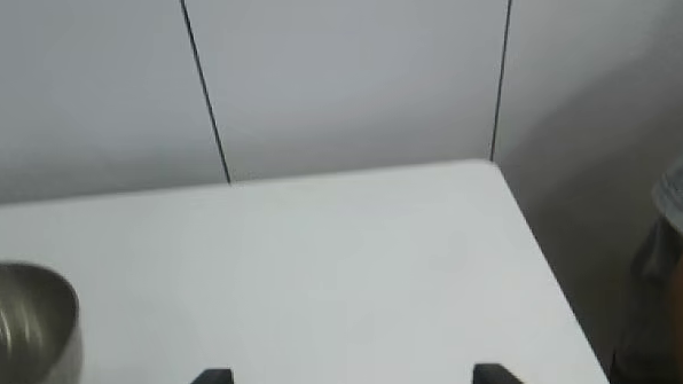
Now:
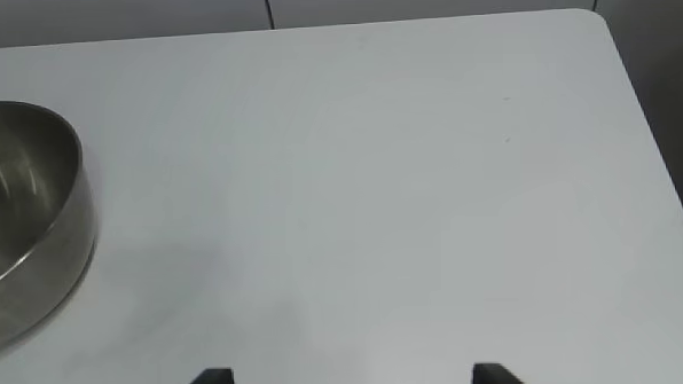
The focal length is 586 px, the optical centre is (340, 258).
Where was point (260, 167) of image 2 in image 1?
[226, 305]
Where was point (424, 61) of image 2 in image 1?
[360, 209]
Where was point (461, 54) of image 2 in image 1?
[390, 203]
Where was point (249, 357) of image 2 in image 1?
out of view
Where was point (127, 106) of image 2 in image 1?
[105, 254]
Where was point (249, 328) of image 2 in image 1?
out of view
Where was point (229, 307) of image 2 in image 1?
out of view
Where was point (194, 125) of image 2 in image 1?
[166, 269]
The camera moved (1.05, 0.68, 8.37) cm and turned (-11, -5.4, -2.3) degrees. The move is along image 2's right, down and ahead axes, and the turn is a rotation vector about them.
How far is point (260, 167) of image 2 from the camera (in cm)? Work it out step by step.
Same point in image 1: (226, 305)
Lens distortion: small
With the camera's turn undone = (226, 305) rotated by (11, 5.4, 2.3) degrees = (283, 189)
Shift in x = 283 - 260 = 23 px
Pixels from centre = 283 - 340 = -57 px
Depth = (focal length * move right - pixels from centre * move ahead) / shift = (586 * 1.05 - (-57) * 8.37) / 23 = (615.3 - (-477.09)) / 23 = 1092.39 / 23 = 47.5 cm
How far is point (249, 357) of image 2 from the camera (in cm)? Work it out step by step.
Same point in image 1: out of view, so can't triangulate
Depth by eye ≈ 35.9 cm
